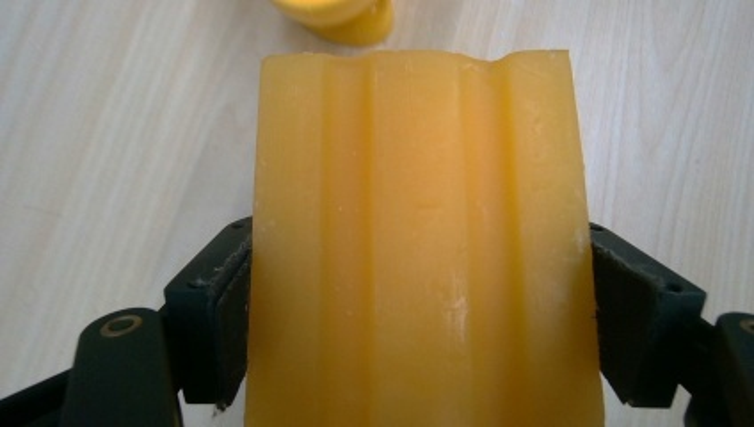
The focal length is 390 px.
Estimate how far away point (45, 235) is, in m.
0.175
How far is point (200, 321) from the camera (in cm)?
6.5
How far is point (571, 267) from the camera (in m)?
0.074
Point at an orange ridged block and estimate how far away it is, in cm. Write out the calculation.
Pixel: (422, 315)
Endpoints: (253, 239), (589, 239)
Size in the image = 589 − 253 = 336 px
True size ≈ 6.6 cm
Depth = focal length × true size ÷ size in the image = 390 × 6.6 ÷ 336 = 7.7 cm
